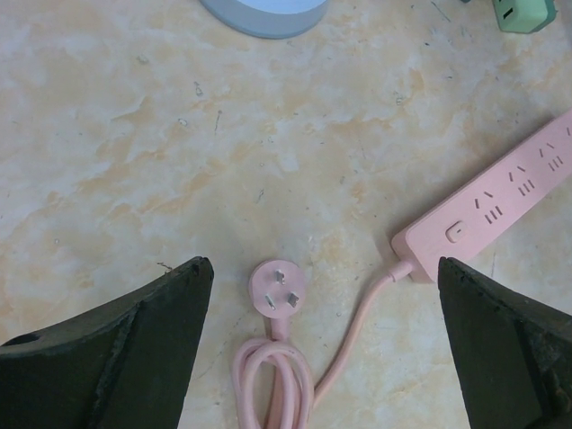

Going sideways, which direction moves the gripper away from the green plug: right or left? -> Left
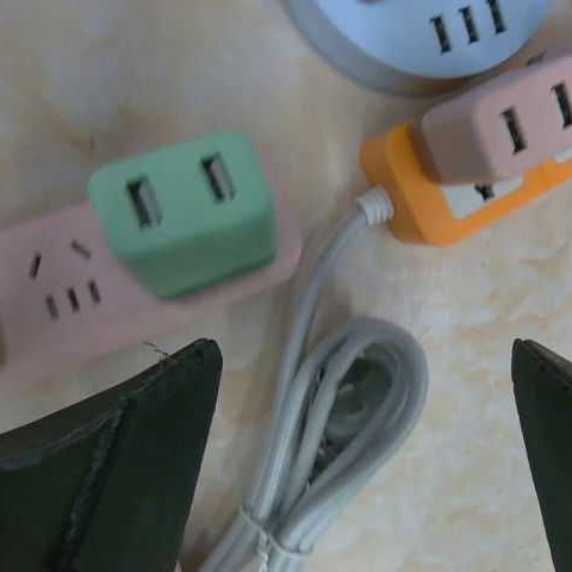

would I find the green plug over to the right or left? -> Left
